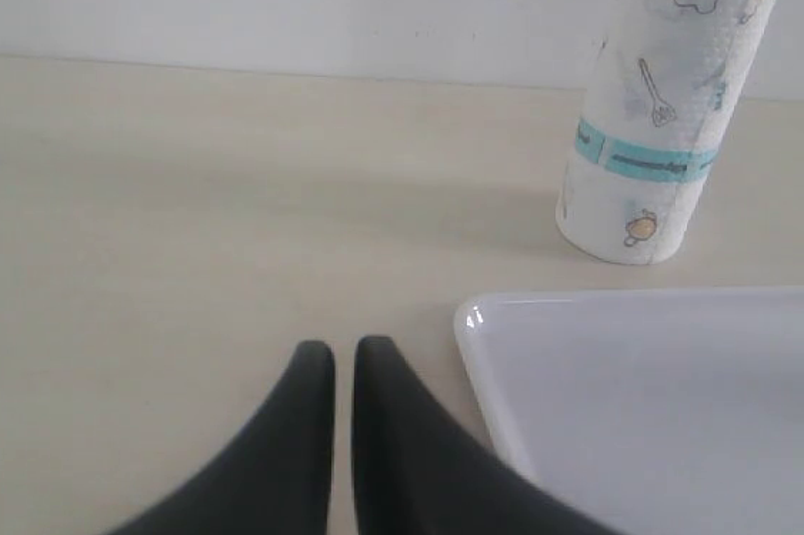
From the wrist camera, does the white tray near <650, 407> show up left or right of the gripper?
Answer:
right
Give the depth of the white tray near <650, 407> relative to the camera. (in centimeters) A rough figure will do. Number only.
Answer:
33
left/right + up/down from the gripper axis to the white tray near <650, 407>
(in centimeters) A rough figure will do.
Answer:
right by 14 / down by 12
